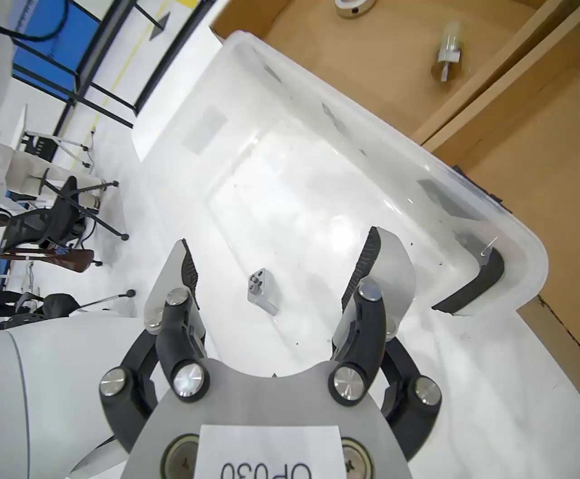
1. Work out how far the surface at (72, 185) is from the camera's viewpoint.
1697 millimeters.
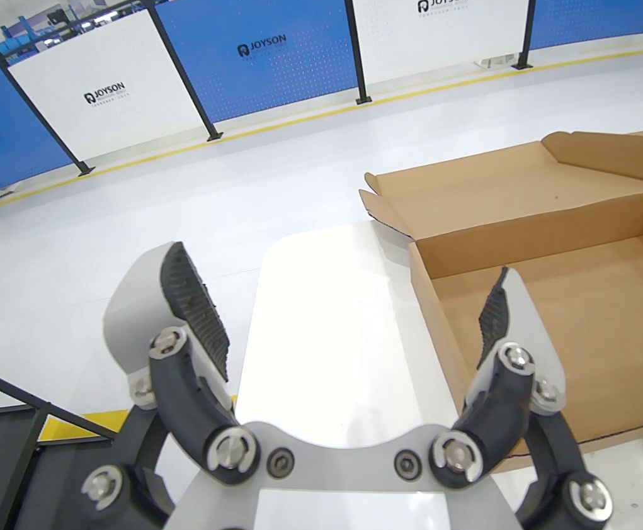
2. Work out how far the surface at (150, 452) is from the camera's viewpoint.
82 millimeters.
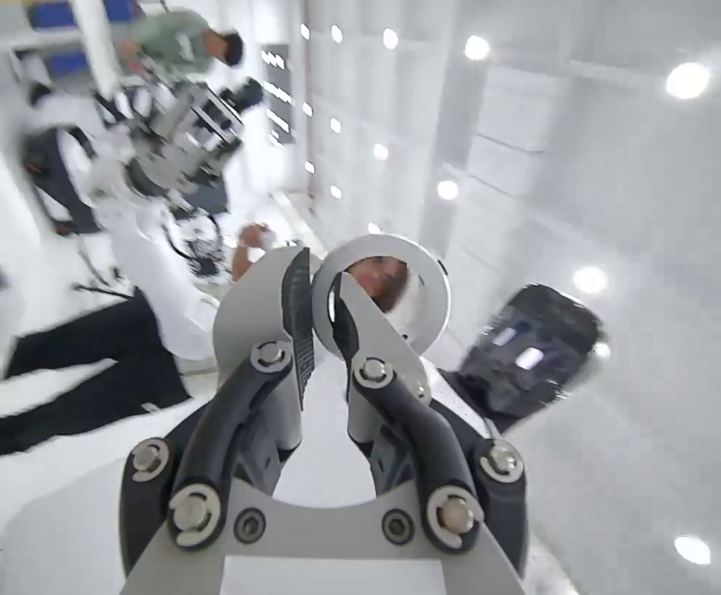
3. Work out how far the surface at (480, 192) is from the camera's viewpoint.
3304 millimeters.
